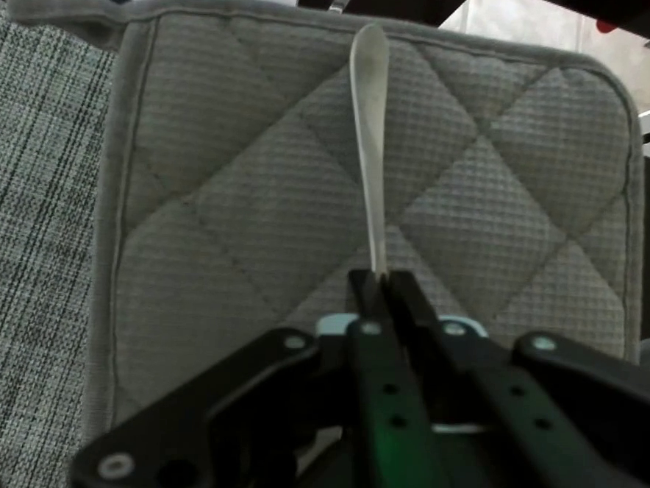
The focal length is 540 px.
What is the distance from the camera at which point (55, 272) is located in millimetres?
262

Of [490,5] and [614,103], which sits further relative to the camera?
[490,5]

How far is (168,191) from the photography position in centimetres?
17.5

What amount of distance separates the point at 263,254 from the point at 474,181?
83 millimetres

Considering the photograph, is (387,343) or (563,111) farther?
(563,111)

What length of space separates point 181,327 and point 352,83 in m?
0.10

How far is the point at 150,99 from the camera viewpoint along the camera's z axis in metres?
0.17

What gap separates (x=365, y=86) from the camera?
187mm

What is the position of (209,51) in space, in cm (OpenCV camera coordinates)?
(-3.9, -6.5, 18.0)

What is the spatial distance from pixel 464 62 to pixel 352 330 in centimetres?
12.5

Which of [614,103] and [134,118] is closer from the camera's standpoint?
[134,118]

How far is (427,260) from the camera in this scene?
0.646 ft

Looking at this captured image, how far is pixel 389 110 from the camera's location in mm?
194

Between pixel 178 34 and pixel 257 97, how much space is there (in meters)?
0.03

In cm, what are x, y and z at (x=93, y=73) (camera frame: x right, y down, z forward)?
(-12.2, -8.9, 27.5)

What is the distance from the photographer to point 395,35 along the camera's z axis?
0.20 m

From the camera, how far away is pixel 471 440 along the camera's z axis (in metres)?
0.10

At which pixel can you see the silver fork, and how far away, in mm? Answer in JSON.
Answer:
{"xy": [372, 108], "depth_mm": 187}
